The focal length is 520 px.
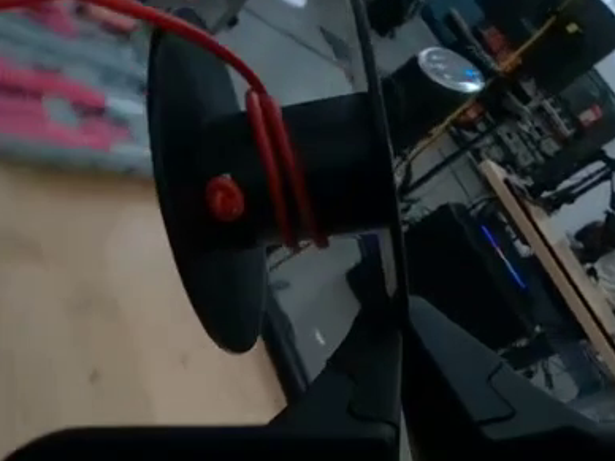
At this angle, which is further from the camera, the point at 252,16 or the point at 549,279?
the point at 252,16

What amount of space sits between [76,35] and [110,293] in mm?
251

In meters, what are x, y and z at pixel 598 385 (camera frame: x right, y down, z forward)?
(1.292, 0.691, 2.179)

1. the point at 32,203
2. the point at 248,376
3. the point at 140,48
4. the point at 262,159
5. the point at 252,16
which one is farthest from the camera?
the point at 252,16

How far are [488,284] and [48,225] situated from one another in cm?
175.7

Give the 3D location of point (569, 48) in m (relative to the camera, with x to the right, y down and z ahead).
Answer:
(1.167, -0.811, 2.193)

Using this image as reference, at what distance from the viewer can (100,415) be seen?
12.65 inches

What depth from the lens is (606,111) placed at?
161.96 inches

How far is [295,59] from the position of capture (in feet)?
11.084

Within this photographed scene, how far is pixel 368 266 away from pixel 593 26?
1427 millimetres

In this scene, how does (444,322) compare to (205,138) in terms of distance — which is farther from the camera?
(205,138)

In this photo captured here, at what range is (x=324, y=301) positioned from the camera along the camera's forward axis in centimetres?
204.0

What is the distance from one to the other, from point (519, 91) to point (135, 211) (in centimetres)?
233.7

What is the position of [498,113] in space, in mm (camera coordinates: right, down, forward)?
(963, -590, 2522)

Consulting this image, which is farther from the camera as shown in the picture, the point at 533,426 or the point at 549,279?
the point at 549,279

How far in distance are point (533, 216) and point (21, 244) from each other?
2180 mm

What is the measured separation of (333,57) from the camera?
391.8 centimetres

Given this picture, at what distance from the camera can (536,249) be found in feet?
6.820

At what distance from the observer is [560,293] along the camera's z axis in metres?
2.178

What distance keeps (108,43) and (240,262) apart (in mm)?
467

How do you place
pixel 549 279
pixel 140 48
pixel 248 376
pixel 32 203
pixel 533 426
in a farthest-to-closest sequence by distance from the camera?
pixel 549 279 → pixel 140 48 → pixel 248 376 → pixel 32 203 → pixel 533 426

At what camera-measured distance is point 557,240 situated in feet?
7.627

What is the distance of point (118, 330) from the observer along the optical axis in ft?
1.191
